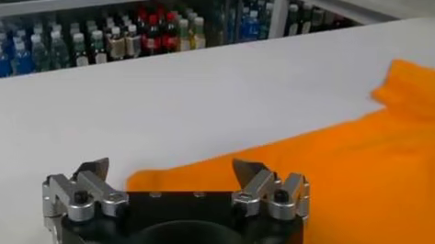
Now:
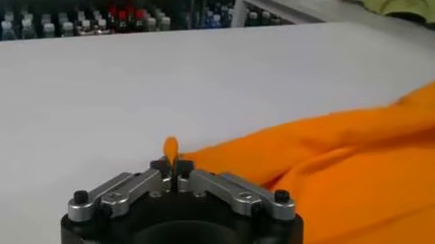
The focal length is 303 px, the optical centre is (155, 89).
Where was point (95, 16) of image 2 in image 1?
[124, 21]
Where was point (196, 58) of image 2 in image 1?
[253, 82]
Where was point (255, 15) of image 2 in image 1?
[295, 7]
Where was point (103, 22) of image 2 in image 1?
[133, 28]
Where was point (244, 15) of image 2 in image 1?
[285, 10]
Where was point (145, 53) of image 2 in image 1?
[192, 79]
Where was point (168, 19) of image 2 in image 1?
[201, 20]
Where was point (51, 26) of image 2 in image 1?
[81, 36]
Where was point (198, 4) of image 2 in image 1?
[233, 0]
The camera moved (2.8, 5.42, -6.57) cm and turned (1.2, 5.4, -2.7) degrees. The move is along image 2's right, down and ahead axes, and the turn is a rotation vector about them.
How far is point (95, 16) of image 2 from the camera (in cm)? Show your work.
In image 1: (124, 21)
Lens distortion: small
With the camera's turn undone = (124, 21) rotated by (-1.2, -5.4, 2.7) degrees = (98, 25)
Disparity in y = 25 - 16 = 9 px, too small to triangulate
Depth ≈ 130.8 cm
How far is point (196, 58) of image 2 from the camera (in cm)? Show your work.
In image 1: (253, 82)
Lens distortion: small
With the camera's turn undone = (253, 82) rotated by (-1.2, -5.4, 2.7) degrees = (222, 92)
Disparity in y = 92 - 58 = 34 px
Pixels from centre = 92 - 89 = 3 px
Depth = (focal length · move down - pixels from centre · move ahead) / disparity = (303 · 5.42 - 3 · (-6.57)) / 34 = (1642.26 - (-19.71)) / 34 = 1661.97 / 34 = 48.9 cm
